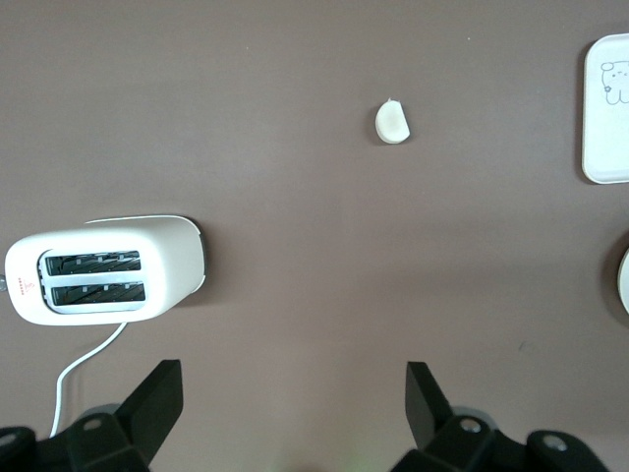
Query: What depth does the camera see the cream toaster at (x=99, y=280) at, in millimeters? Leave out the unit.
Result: 517
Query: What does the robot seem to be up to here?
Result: Possibly a toaster-related tabletop task
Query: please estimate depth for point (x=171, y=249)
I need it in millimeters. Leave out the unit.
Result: 529
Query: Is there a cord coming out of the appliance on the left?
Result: Yes, a white cord comes out of it.
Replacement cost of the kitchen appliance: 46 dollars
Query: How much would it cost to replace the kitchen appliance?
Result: 46 dollars
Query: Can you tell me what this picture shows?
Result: A white two-slot toaster, a small white object and partly visible white items sit on a grey-brown surface, with black gripper parts along the bottom edge.
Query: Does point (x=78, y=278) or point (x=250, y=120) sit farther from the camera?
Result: point (x=250, y=120)
